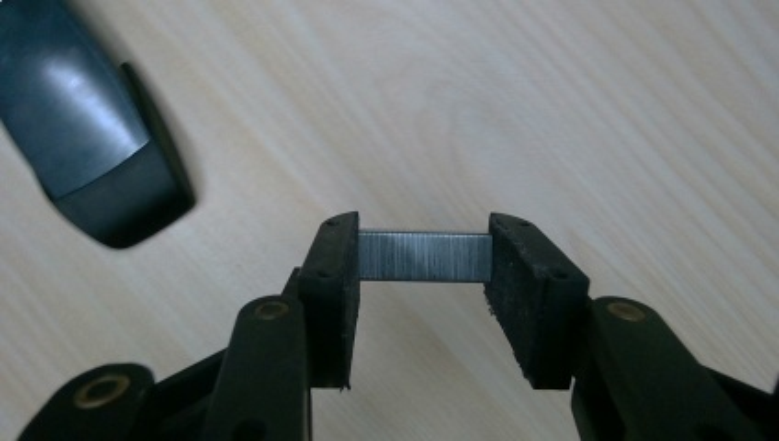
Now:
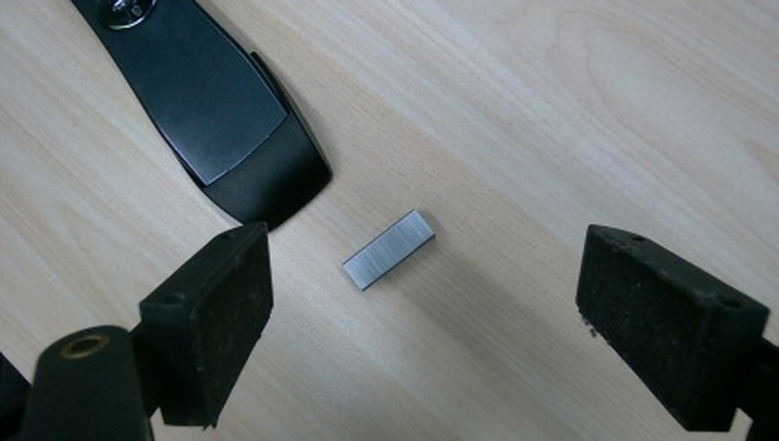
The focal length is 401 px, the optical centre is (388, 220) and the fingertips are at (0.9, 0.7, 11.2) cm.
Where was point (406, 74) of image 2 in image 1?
[281, 112]
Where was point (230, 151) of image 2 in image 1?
[86, 168]
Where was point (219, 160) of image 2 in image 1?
[73, 175]
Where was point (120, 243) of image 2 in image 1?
out of view
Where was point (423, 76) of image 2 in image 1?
[296, 116]
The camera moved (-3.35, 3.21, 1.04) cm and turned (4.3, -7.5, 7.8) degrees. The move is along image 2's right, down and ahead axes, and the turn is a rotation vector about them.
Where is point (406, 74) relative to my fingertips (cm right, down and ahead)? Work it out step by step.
In image 1: (281, 112)
Lens distortion: small
Corrected for the turn = (281, 112) rotated by (-4.3, 7.5, -7.8) degrees = (326, 157)
Disparity in y = 157 - 74 = 83 px
Pixels from centre = 157 - 220 = -63 px
Depth = (focal length * move down - pixels from centre * move ahead) / disparity = (401 * 3.21 - (-63) * 1.04) / 83 = (1287.21 - (-65.52)) / 83 = 1352.73 / 83 = 16.3 cm
Right of the camera = (x - centre x) * depth / focal length = (406 - 388) * 16.3 / 401 = 0.7 cm
Down from the camera = (y - centre y) * depth / focal length = (74 - 220) * 16.3 / 401 = -5.9 cm
Offset = (right, down, depth) - fingertips = (0.7, -5.9, 16.3) - (0.9, 0.7, 11.2) = (-0.2, -6.6, 5.1) cm
Is that point where the fingertips would close? no
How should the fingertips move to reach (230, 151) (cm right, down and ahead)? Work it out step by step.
In image 1: (86, 168)
Lens distortion: small
Corrected for the turn = (86, 168) rotated by (-4.3, 7.5, -7.8) degrees = (160, 236)
Disparity in y = 236 - 151 = 85 px
Pixels from centre = 236 - 220 = 16 px
Depth = (focal length * move down - pixels from centre * move ahead) / disparity = (401 * 3.21 - 16 * 1.04) / 85 = (1287.21 - 16.64) / 85 = 1270.57 / 85 = 14.9 cm
Right of the camera = (x - centre x) * depth / focal length = (230 - 388) * 14.9 / 401 = -5.9 cm
Down from the camera = (y - centre y) * depth / focal length = (151 - 220) * 14.9 / 401 = -2.6 cm
Offset = (right, down, depth) - fingertips = (-5.9, -2.6, 14.9) - (0.9, 0.7, 11.2) = (-6.8, -3.3, 3.7) cm
Is that point where the fingertips would close? no
